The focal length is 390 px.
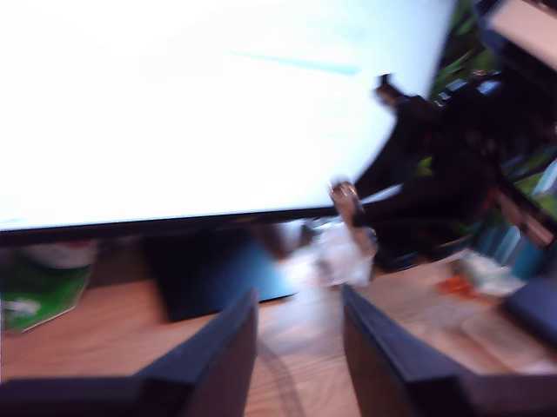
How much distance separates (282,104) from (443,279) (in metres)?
0.452

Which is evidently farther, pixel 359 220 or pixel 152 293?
pixel 152 293

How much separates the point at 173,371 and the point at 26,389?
0.029 m

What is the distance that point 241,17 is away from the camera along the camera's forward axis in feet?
1.311

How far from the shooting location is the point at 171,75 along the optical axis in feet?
1.284

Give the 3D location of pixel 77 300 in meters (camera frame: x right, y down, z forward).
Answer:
(-0.256, 0.102, 0.480)

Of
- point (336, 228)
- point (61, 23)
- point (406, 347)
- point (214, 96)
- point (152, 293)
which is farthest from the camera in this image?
point (336, 228)

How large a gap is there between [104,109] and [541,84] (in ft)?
1.178

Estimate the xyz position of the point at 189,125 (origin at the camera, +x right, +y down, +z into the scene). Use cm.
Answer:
(-10.6, -9.8, 42.3)

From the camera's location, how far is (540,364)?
56.5 cm

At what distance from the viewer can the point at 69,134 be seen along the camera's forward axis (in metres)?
0.372

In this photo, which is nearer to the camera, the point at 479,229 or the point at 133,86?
the point at 133,86

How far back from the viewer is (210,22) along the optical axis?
0.387 meters

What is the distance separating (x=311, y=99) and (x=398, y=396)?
1.445ft

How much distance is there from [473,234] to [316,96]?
54.9 cm

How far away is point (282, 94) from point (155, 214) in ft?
0.662

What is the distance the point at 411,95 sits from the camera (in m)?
0.290

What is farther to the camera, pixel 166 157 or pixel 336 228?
pixel 336 228

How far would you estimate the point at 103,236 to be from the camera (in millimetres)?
427

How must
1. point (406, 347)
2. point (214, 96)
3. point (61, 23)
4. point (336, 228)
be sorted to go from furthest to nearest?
point (336, 228), point (214, 96), point (61, 23), point (406, 347)

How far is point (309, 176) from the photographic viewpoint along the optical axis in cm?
53.7

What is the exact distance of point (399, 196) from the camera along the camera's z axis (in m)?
0.261

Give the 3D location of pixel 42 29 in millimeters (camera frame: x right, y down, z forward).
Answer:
(-205, -156, 328)
